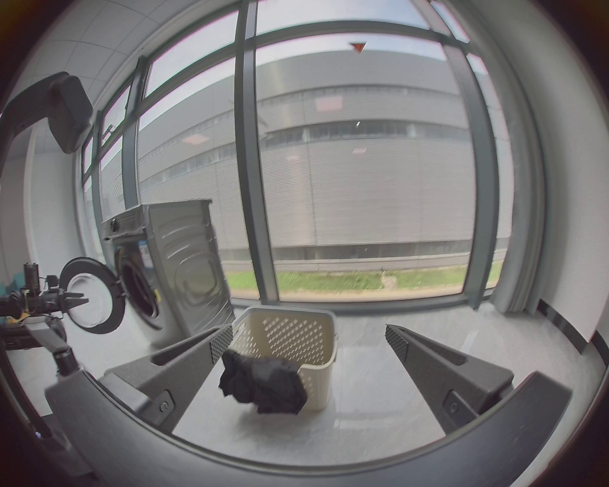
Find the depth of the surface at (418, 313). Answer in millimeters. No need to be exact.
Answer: ~921 mm
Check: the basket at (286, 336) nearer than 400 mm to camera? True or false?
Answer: false
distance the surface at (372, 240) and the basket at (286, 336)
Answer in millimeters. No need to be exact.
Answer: ~716 mm
